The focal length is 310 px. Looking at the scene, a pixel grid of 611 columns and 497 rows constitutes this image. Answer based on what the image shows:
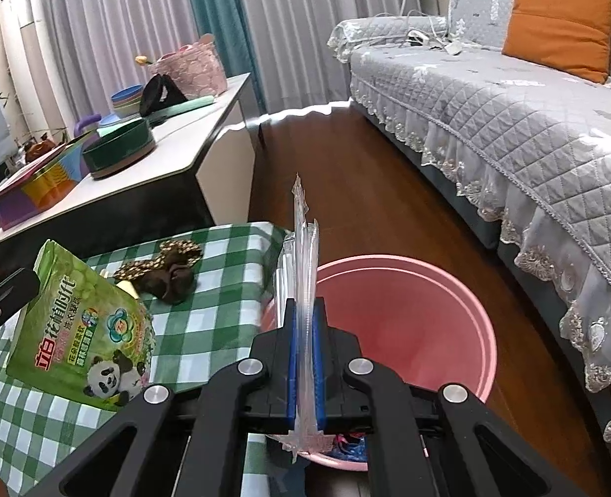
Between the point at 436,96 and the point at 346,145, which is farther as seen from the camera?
the point at 346,145

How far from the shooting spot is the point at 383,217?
893 mm

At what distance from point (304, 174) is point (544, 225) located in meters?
0.96

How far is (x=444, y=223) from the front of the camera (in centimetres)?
81.2

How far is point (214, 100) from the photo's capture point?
782mm

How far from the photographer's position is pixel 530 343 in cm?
47.2

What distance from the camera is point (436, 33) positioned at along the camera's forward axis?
1.29 meters

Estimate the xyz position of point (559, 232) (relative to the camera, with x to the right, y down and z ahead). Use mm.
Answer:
(399, -20, 352)

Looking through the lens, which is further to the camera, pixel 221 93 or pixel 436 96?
pixel 221 93

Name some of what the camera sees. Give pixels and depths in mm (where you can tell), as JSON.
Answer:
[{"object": "clear plastic wrapper", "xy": [299, 252]}, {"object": "pink bin", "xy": [408, 311], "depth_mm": 382}, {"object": "green detergent pouch", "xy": [77, 326], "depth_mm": 150}]

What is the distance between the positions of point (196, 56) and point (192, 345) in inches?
33.26

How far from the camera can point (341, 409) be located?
6.9cm

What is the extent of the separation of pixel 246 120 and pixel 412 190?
0.61 meters

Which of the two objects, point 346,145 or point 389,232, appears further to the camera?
point 346,145

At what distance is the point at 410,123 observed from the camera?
0.87 m

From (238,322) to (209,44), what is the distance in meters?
0.89

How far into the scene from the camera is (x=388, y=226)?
856 mm

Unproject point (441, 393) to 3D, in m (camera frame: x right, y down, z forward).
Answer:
(0.036, 0.039, 0.069)
